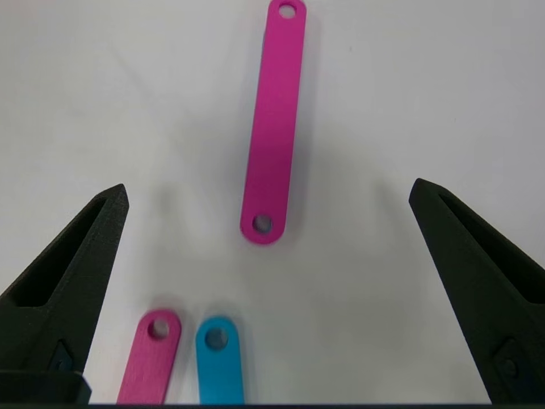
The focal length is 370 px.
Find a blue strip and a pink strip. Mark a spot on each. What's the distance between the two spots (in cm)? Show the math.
Blue strip: pixel (218, 361), depth ≈ 15.3 cm
Pink strip: pixel (276, 98), depth ≈ 17.6 cm
Offset across the image ≈ 11.9 cm
Depth offset = 17.6 - 15.3 = 2.3 cm
Distance = √(offset across the image² + depth offset²) = √(11.9² + 2.3²) = 12.1 cm
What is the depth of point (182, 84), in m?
0.189
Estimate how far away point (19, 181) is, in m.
0.173
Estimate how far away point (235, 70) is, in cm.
19.2
